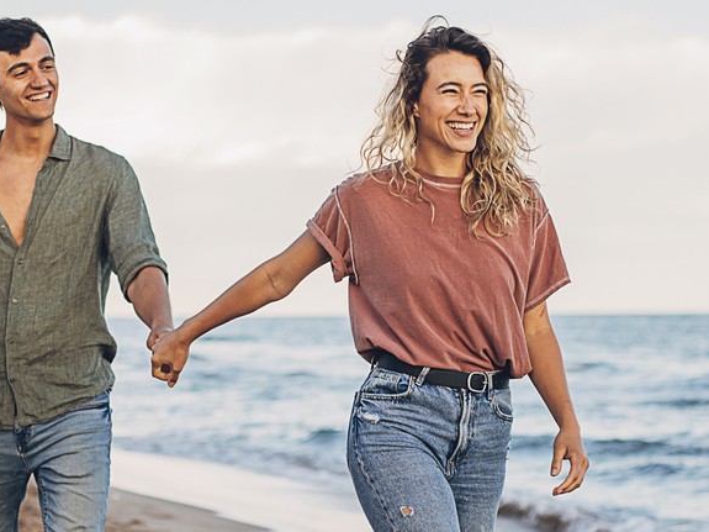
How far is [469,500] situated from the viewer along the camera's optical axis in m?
3.18

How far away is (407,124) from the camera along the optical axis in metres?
3.32

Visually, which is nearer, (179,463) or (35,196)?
(35,196)

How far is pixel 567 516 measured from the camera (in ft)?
31.2

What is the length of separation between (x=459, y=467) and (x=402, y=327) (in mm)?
347

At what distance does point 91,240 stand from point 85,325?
22 cm

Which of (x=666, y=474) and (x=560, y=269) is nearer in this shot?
(x=560, y=269)

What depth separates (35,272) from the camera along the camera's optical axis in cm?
348

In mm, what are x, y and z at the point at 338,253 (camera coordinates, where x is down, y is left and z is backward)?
(-29, 37, -3263)

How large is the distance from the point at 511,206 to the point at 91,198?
1076mm

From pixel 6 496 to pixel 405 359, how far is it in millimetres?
1168

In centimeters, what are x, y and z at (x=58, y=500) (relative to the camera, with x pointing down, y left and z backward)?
(56, 71, -337)

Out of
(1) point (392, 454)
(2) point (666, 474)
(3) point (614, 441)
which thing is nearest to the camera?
(1) point (392, 454)

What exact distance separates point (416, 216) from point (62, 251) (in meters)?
0.92

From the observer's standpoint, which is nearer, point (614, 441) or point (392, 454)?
point (392, 454)

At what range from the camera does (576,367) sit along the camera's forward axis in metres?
31.3

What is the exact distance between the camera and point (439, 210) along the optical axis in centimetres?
322

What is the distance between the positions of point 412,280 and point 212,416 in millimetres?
15117

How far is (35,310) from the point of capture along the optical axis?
347 cm

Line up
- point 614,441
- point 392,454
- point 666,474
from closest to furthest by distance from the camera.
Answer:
1. point 392,454
2. point 666,474
3. point 614,441

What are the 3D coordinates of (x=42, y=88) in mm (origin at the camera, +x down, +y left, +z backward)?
(-440, 771, -3484)

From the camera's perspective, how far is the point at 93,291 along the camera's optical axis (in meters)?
3.53

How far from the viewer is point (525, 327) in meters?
3.35
